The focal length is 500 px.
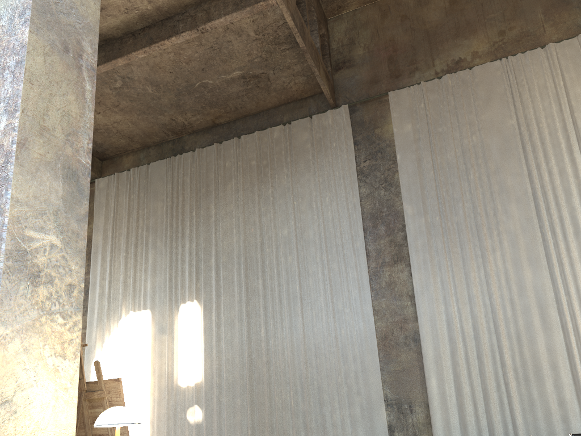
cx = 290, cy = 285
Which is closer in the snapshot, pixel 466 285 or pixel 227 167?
pixel 466 285

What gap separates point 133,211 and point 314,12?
692cm

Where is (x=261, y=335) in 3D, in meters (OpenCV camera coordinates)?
(-0.67, 1.14, 11.40)

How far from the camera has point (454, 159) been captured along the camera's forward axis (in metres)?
10.7

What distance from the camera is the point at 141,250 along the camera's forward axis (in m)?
13.3

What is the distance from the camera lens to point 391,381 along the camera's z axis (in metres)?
10.2

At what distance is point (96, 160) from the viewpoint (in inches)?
580

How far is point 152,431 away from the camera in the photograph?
11.8 metres

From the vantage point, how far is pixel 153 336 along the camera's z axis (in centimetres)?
1248

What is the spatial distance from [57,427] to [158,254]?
10.6 m

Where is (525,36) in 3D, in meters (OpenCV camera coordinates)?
(5.20, -5.50, 11.02)

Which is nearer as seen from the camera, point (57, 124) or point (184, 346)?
point (57, 124)

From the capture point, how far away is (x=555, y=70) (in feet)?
34.2

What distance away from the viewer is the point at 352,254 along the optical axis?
435 inches

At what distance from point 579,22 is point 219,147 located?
8687mm

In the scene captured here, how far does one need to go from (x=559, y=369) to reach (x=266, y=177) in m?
7.67

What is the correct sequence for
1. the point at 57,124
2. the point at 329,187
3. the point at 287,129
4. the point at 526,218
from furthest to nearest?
the point at 287,129
the point at 329,187
the point at 526,218
the point at 57,124

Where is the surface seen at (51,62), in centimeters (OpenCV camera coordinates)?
(-159, -148, 332)

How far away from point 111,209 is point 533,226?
35.4 feet

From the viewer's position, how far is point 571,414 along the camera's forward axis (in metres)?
8.77

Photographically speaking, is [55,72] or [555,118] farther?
[555,118]

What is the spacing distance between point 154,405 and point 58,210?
9608 mm

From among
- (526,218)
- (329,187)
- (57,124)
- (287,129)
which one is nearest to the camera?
(57,124)
